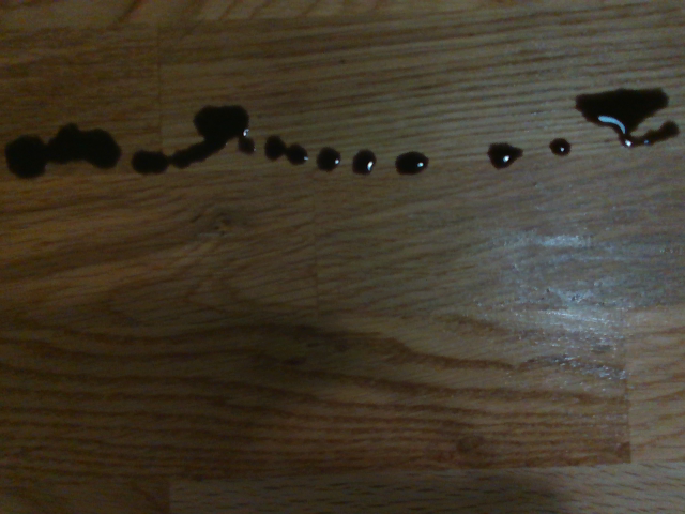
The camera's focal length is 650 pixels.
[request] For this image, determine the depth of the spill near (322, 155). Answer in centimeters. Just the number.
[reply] 22.3
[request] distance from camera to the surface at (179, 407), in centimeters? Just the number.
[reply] 22.0
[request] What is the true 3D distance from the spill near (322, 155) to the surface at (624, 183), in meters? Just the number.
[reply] 0.103
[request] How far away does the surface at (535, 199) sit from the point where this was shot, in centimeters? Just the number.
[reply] 22.2
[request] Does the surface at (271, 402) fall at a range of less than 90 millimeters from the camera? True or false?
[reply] False
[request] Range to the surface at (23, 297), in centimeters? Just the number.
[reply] 22.2
